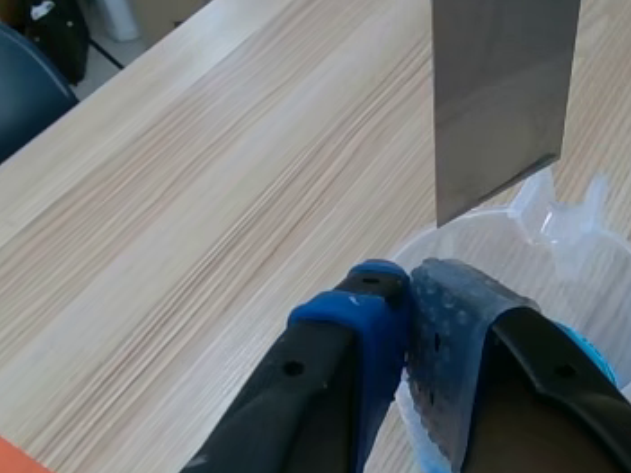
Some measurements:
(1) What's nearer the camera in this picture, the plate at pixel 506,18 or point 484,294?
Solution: point 484,294
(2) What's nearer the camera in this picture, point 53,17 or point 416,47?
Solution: point 416,47
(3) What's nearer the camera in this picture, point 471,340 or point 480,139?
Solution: point 471,340
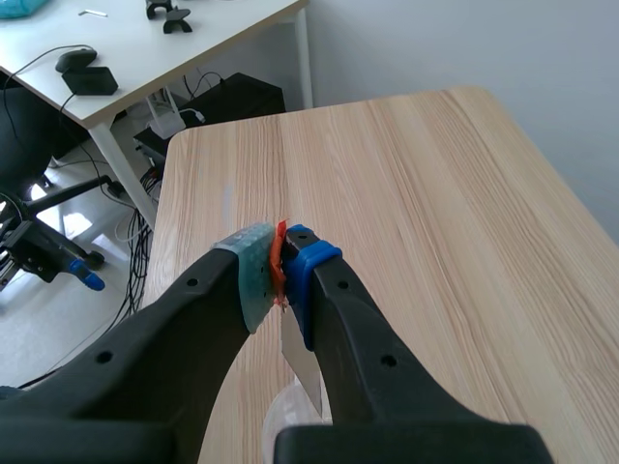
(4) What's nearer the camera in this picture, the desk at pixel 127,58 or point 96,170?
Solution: desk at pixel 127,58
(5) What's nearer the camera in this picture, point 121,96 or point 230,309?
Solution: point 230,309
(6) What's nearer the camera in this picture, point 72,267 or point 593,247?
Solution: point 72,267
